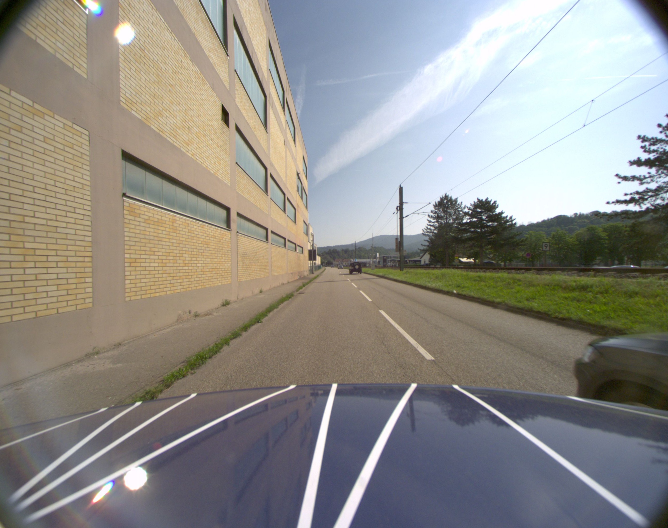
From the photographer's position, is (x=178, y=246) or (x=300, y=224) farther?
(x=300, y=224)

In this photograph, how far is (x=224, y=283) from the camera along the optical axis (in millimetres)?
8698

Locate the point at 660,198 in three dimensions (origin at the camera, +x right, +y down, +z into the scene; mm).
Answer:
(24251, -5072, 17507)

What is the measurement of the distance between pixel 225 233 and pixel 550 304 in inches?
419

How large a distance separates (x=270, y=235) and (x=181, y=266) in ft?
29.1

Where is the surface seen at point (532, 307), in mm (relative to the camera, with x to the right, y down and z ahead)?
(5608, 1162, 6688)

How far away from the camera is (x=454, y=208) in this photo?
1962 inches

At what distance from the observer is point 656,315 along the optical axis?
4.66 m

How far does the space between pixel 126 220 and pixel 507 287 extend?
11731mm

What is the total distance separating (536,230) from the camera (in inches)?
2388

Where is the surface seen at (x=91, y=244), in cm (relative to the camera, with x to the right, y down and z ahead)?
(-412, -38, 397)

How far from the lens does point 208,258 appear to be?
7.60 metres

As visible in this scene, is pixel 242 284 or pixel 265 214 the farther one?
pixel 265 214

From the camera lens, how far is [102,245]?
4159 mm

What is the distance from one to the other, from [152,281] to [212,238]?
9.45 feet

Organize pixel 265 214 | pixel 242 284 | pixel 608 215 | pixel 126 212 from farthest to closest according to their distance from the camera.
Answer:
pixel 608 215 > pixel 265 214 > pixel 242 284 > pixel 126 212

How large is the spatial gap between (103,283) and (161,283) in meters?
1.38

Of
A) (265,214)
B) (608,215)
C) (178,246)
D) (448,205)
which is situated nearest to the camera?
(178,246)

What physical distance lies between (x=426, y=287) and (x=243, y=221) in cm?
1039

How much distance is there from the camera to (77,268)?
3767 mm

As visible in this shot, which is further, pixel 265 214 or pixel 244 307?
pixel 265 214

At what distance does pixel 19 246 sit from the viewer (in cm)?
308

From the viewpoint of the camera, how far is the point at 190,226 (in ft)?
22.0
